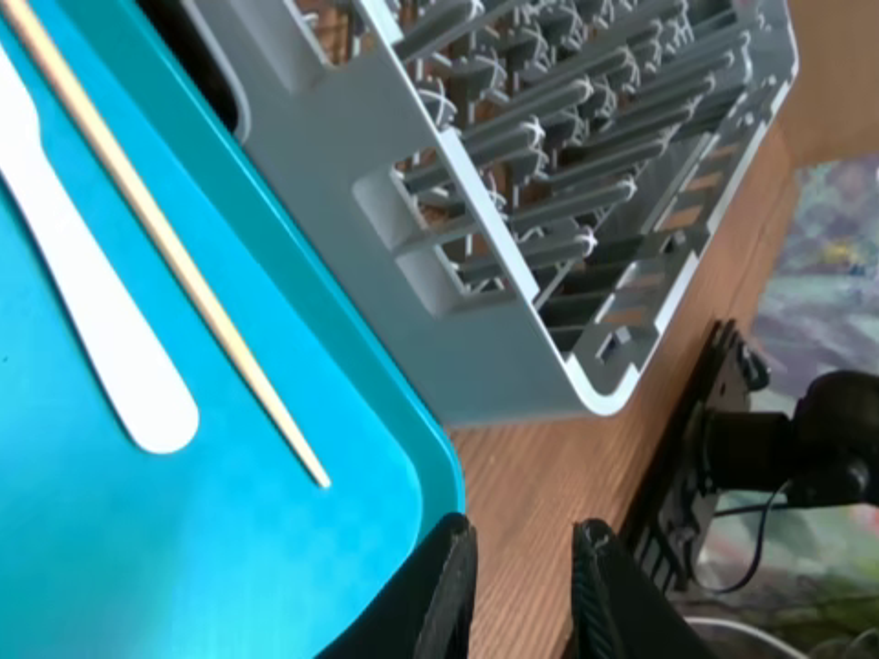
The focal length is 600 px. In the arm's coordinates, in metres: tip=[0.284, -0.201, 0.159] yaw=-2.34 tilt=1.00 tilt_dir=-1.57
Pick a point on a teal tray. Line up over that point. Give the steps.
Teal tray: at (123, 551)
Where the gripper would land: (160, 479)
Gap right in the picture ~ -0.008 m
Gap up in the picture ~ -0.023 m
Picture right, in the arm's axes = (cos(yaw), sin(yaw)) = (cos(-2.34), sin(-2.34)) = (-0.696, -0.718)
Picture up, in the arm's axes = (-sin(yaw), cos(yaw)) = (0.718, -0.696)
Move = gap right * picture right + gap up * picture up = -0.008 * (-0.696, -0.718) + (-0.023) * (0.718, -0.696) = (-0.011, 0.022) m
Target = tip + move = (0.284, -0.201) + (-0.011, 0.022) = (0.273, -0.179) m
Distance to move = sqrt((-0.011)**2 + 0.022**2) = 0.025 m
Already lined up (within 0.02 m)? 0.025 >= 0.02, so no
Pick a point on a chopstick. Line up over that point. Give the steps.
Chopstick: at (260, 385)
Where the gripper would land: (160, 479)
Gap right in the picture ~ 0.031 m
Gap up in the picture ~ 0.036 m
Picture right, in the arm's axes = (cos(yaw), sin(yaw)) = (cos(-2.34), sin(-2.34)) = (-0.696, -0.718)
Picture up, in the arm's axes = (-sin(yaw), cos(yaw)) = (0.718, -0.696)
Move = gap right * picture right + gap up * picture up = 0.031 * (-0.696, -0.718) + 0.036 * (0.718, -0.696) = (0.004, -0.047) m
Target = tip + move = (0.284, -0.201) + (0.004, -0.047) = (0.288, -0.248) m
Distance to move = sqrt(0.004**2 + (-0.047)**2) = 0.047 m
Already lined up (within 0.02 m)? 0.047 >= 0.02, so no
